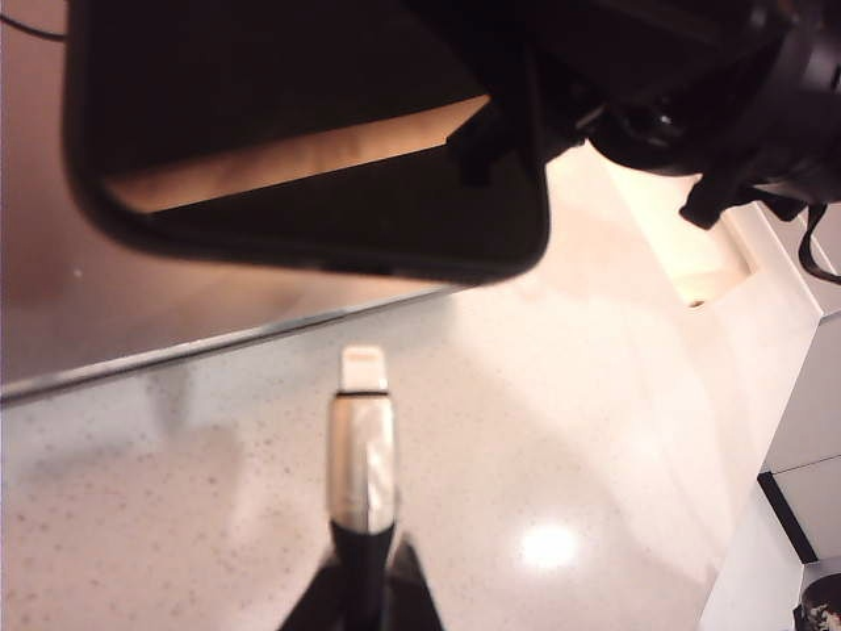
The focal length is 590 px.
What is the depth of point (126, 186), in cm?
7.8
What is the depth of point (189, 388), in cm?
16.6
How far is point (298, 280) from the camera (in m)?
0.190
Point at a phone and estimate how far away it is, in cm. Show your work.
Pixel: (317, 146)
Edges: (65, 129), (539, 145)
Size in pixels = √((539 − 65)² + (145 − 129)²) = 474 px
Actual size ≈ 8.2 cm
Depth = focal length × actual size / size in pixels = 590 × 8.2 / 474 = 10.2 cm
